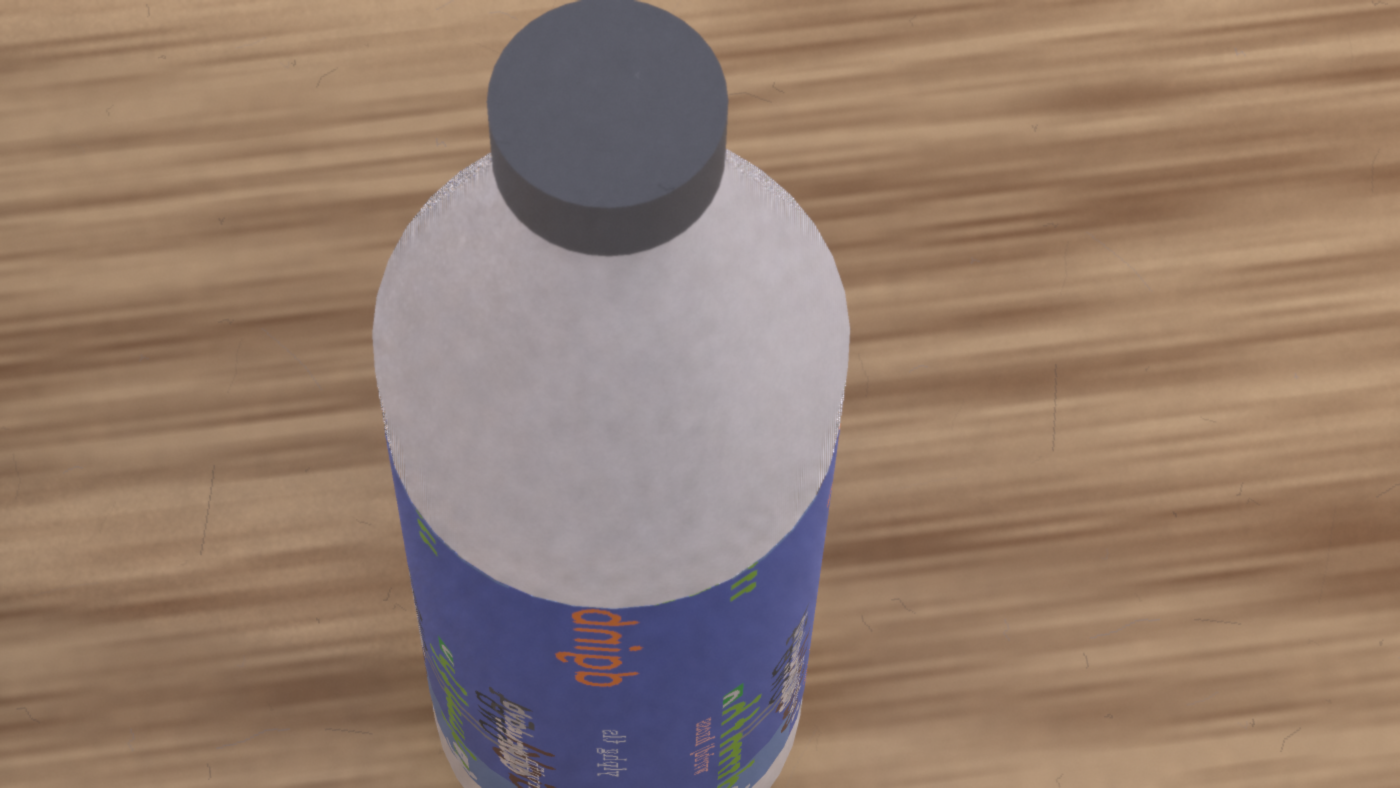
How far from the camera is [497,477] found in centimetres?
44.7

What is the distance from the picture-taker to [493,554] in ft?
1.52

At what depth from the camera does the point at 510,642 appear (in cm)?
49.3

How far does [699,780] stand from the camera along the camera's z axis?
552 millimetres

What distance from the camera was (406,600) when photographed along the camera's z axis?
0.61 metres

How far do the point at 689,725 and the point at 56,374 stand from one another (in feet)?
0.55

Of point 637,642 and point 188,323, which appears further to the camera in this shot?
point 188,323

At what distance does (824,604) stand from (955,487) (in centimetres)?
3.5

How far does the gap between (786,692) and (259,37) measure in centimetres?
19.2

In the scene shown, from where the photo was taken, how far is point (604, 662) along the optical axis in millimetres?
490

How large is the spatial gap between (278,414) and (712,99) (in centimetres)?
23.6

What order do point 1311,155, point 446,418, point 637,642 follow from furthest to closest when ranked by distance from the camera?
point 1311,155 → point 637,642 → point 446,418

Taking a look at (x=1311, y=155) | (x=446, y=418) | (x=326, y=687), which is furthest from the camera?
(x=1311, y=155)

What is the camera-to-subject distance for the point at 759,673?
522 mm

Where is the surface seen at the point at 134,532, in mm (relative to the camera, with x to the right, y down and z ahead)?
(-106, 26, 612)

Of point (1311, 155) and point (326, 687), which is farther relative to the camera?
point (1311, 155)

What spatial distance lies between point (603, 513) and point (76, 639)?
190 millimetres

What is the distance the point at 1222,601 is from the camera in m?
0.61

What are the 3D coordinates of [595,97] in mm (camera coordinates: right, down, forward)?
(-13, -37, 405)

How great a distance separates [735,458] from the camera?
0.45 m

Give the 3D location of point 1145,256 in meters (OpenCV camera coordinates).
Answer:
(0.087, -0.027, 0.640)

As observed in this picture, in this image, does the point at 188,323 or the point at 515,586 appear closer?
the point at 515,586

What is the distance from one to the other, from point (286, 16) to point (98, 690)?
5.77 inches
